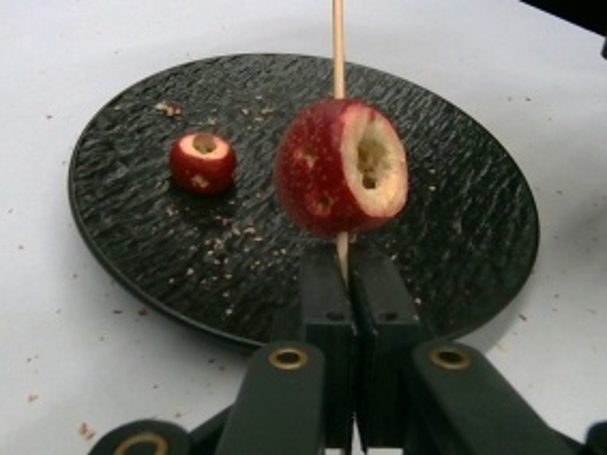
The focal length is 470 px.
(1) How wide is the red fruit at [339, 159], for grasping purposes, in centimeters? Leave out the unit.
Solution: 2.4
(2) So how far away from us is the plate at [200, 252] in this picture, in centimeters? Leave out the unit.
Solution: 18.2
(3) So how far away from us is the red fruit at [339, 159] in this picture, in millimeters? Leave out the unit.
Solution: 77
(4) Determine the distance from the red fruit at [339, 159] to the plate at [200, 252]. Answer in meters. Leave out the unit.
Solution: 0.115
